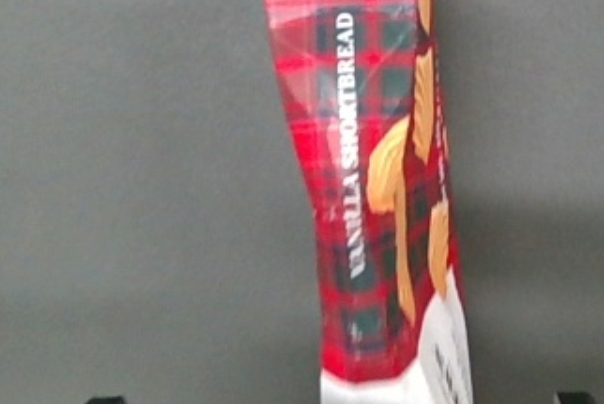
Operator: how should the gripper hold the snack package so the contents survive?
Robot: Gently, with light grip force.
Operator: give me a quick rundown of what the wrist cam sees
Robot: A red tartan vanilla shortbread package with pictures of biscuits on it lies on a plain grey surface. Its lower end is white and runs out of the bottom of the frame. Small dark tips, probably the gripper's, show at the bottom edge on either side.
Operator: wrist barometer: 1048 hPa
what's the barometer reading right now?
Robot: 1048 hPa
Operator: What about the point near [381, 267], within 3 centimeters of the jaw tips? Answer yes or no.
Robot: no
